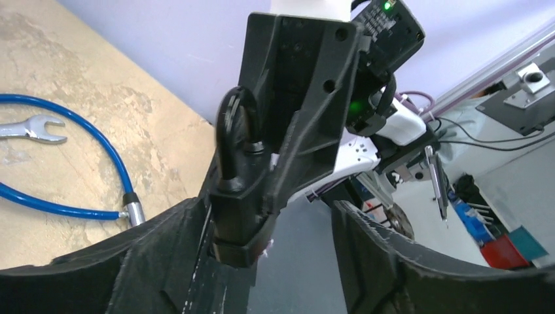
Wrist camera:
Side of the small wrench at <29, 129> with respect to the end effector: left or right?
Left.
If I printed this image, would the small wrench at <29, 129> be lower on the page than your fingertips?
No.
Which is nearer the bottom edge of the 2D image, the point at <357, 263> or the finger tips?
The point at <357, 263>.
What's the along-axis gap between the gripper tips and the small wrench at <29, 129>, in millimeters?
204 millimeters.
